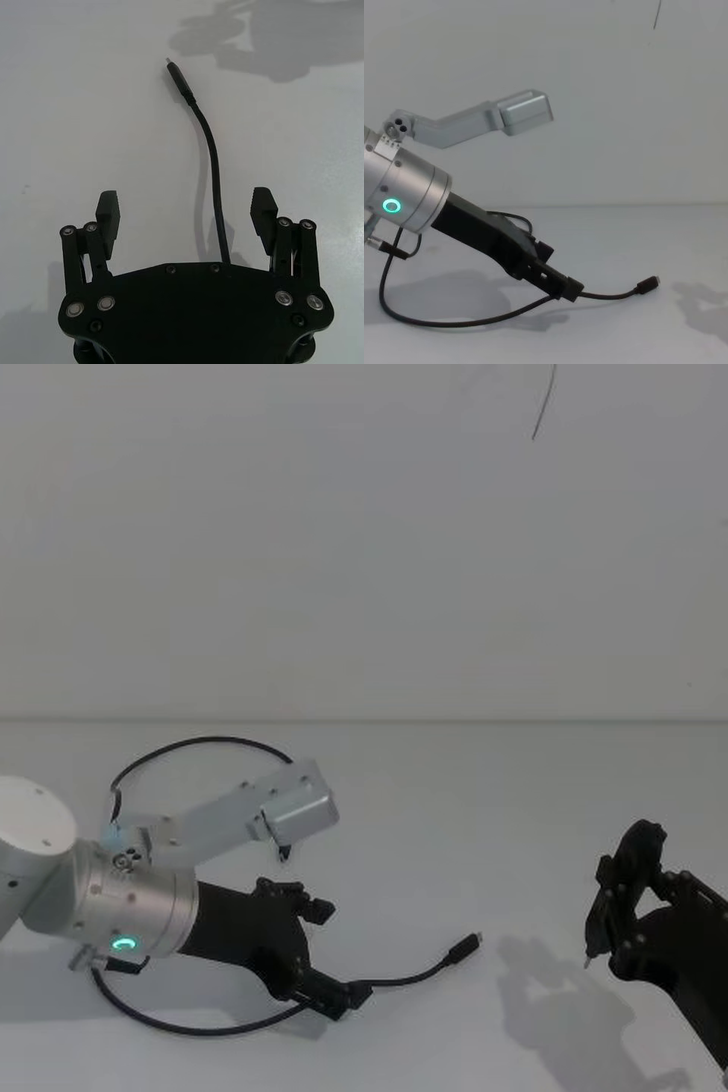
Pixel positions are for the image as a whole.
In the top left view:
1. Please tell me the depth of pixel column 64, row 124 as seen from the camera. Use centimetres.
The depth is 20.6 cm.
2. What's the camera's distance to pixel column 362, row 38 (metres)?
About 0.249 m.
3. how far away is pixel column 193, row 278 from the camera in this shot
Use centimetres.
Pixel column 193, row 278 sits about 11.2 cm away.
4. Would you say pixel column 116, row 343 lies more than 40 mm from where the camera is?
Yes
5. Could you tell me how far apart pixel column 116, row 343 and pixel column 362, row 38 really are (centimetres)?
It's about 28.7 cm.
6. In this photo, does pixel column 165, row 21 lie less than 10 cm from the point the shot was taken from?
No
